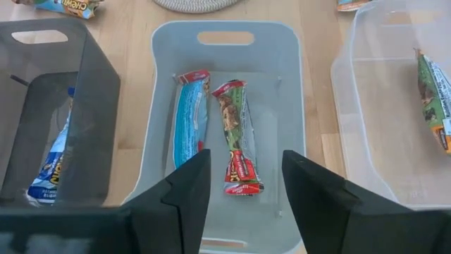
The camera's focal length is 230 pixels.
> How big a vertical shift, in the end effector's frame, aims the gripper at the light grey bin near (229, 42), in meters?
up: 0.054 meters
> Is the light grey bin left or right of the gripper, and by how much, in meters?
left: 0.006 meters
> hand lined up w/ the green-red bar near (236, 137) to within 0.016 meters?
no
> how much to nudge the hand left or right for the blue bar near (191, 120)
[meters]
left: 0.046 meters
> 0.2 meters forward along the gripper axis — would that still leave it short of the green-red bar near (236, 137)?
no
> Tell me how far into the scene the blue bar near (191, 120) sits, measured from the camera. [meters]
0.243 meters
> How far is it, along the gripper's heading, from the fingertips to the light grey bin, in meters?
0.188 meters
